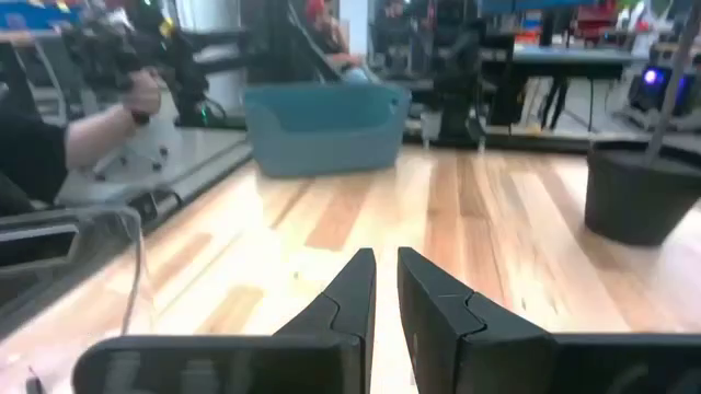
the spot at pixel column 220, row 188 rearward offset from the spot at pixel column 381, row 326 ... 245 mm
the spot at pixel column 273, row 55 z-depth ... 712 mm
the spot at pixel column 47, row 106 distance to camera ... 2969 mm
